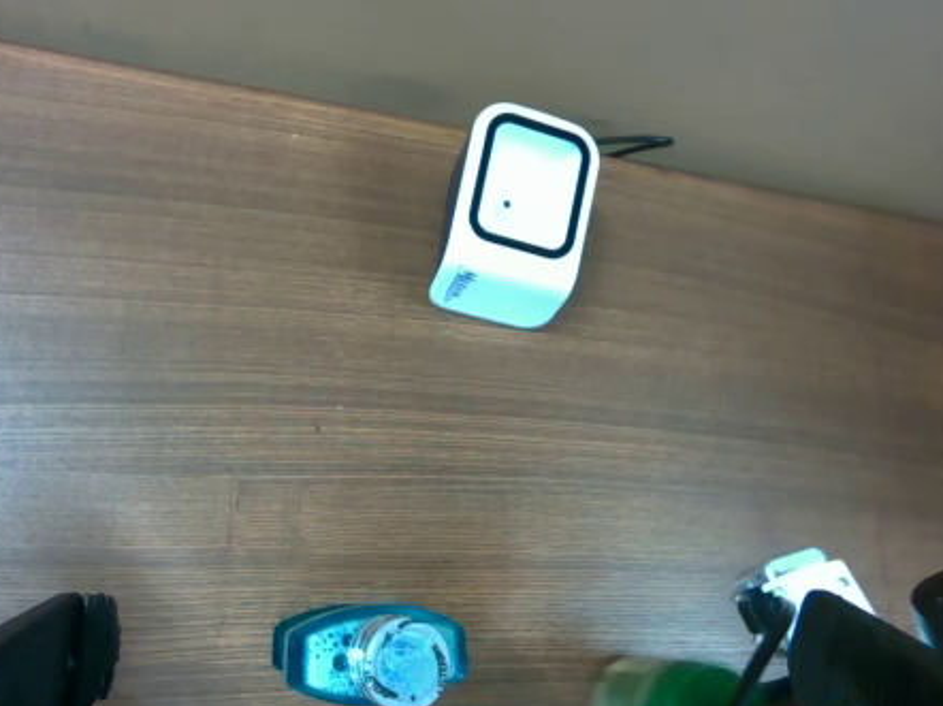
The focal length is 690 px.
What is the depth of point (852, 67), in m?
0.501
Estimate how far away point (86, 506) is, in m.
0.385
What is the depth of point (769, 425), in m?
0.538
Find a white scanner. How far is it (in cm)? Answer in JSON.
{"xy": [523, 182], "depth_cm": 44.6}
